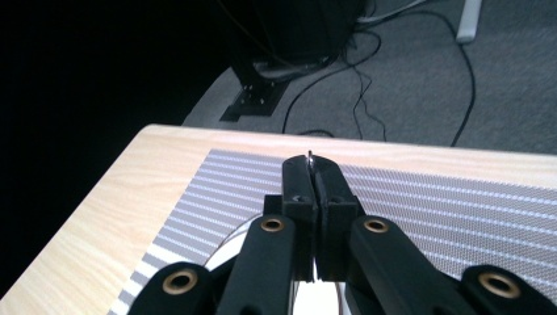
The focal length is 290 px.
<question>Of the grey striped placemat at <422, 202> and the spot at <264, 163>, which has the smaller depth? Don't guess: give "none" if it isn't shown.</question>
<answer>Of the spot at <264, 163> and the grey striped placemat at <422, 202>, the one nearer the lens is the grey striped placemat at <422, 202>.</answer>
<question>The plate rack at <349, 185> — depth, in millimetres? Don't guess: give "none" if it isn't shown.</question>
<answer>none</answer>
<question>What's the camera depth reading for the spot at <50, 190>, in millimetres?</question>
<answer>The spot at <50, 190> has a depth from the camera of 859 millimetres.</answer>
<question>Find the pale wooden table and give the pixel. Don't guess: give "none" if it isn't shown.</question>
<answer><99, 211></answer>
